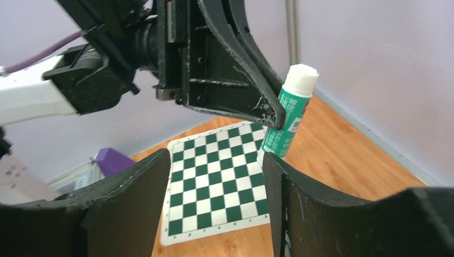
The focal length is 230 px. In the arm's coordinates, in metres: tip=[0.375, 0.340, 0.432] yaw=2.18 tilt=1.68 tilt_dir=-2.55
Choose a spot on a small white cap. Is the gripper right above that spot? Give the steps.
Small white cap: pixel (300, 83)
Where the gripper would land: below the image
Error right in the image ≈ 0.058 m
Error up in the image ≈ 0.020 m
Image right, in the arm's axes = (cos(yaw), sin(yaw)) = (cos(2.18), sin(2.18)) = (-0.572, 0.820)
Image up, in the arm's axes = (-sin(yaw), cos(yaw)) = (-0.820, -0.572)
Move = error right · image right + error up · image up = 0.058 · (-0.572, 0.820) + 0.020 · (-0.820, -0.572) = (-0.050, 0.036) m
Goal = tip + move = (0.375, 0.340) + (-0.050, 0.036) = (0.325, 0.376) m
Length of the move = √((-0.050)² + 0.036²) = 0.062 m
Lined up (within 0.02 m)? 0.062 ≥ 0.02, so no
